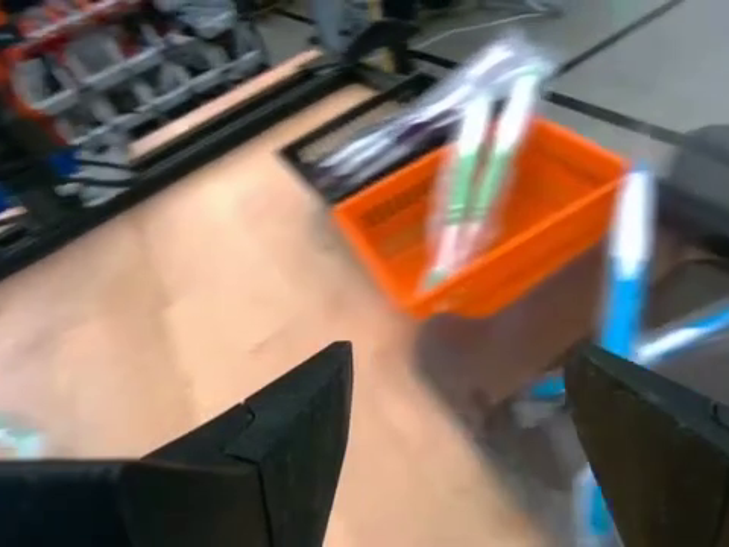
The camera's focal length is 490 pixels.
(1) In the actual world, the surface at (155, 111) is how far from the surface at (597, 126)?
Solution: 171.0 centimeters.
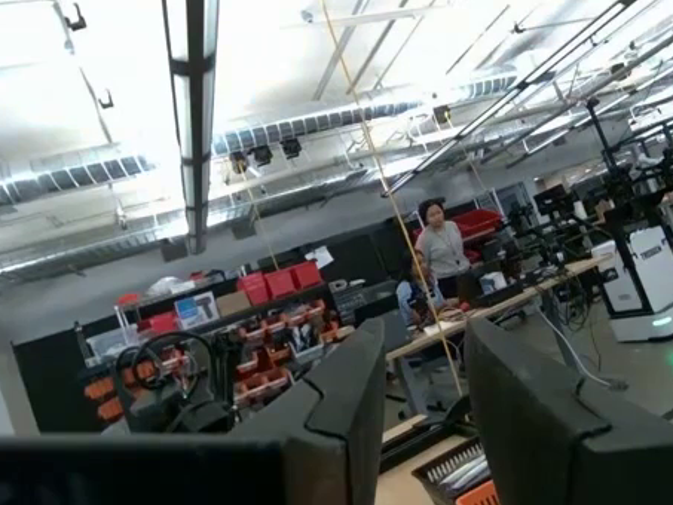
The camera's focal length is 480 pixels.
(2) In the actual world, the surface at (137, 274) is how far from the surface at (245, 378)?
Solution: 285.9 centimeters.
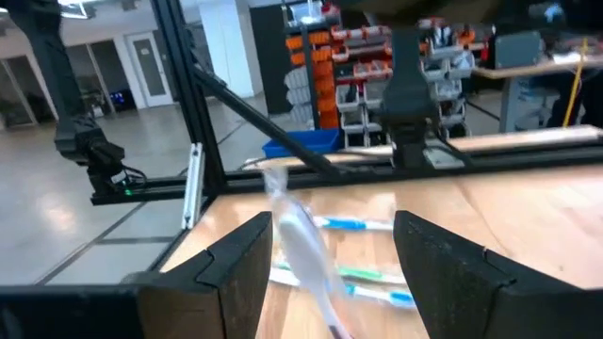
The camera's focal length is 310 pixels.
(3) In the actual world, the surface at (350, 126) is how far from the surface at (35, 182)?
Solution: 392.3 centimeters.
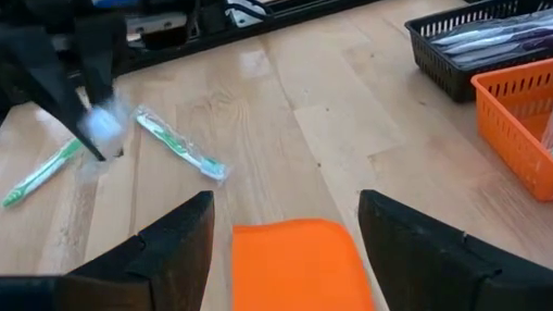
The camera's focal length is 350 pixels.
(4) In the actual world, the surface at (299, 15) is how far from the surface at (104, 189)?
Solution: 39.1 centimeters.
